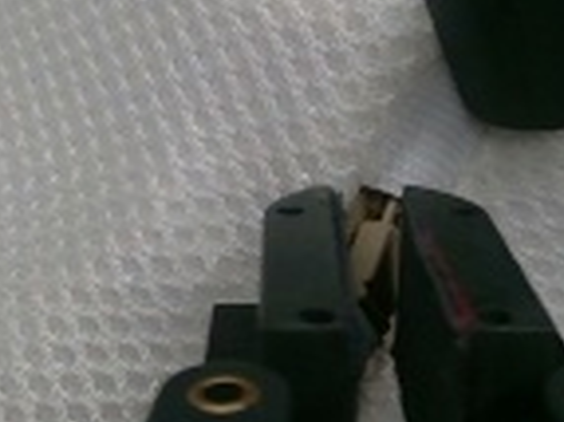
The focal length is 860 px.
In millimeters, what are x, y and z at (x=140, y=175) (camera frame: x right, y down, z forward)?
(-22, -6, 135)

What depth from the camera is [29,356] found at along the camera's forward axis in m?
0.134

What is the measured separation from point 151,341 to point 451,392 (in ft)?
0.174

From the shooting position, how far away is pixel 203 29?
12.8 centimetres

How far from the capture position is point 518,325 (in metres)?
0.073

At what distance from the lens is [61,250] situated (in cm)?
14.0

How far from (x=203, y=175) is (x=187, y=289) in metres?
0.017

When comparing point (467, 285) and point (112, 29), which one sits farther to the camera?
point (112, 29)

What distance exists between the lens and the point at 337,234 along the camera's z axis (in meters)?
0.094

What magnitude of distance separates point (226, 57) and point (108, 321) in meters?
0.041

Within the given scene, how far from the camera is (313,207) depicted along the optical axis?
100 mm

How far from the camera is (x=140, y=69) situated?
0.141 meters

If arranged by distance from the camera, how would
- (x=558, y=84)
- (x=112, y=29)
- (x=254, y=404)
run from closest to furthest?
(x=254, y=404)
(x=558, y=84)
(x=112, y=29)

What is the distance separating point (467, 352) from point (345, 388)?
11 millimetres

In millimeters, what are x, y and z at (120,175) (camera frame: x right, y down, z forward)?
(-26, -6, 139)

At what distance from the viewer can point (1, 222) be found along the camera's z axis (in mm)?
145

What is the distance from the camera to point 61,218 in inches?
5.59

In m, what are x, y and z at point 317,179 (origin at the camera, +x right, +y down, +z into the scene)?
(0.005, -0.004, 0.114)

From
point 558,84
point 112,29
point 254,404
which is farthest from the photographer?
point 112,29

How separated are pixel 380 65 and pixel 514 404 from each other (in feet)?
0.179

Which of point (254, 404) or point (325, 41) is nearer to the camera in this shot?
point (254, 404)

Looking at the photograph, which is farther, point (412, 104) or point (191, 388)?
point (412, 104)

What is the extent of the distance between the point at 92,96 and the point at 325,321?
81 mm
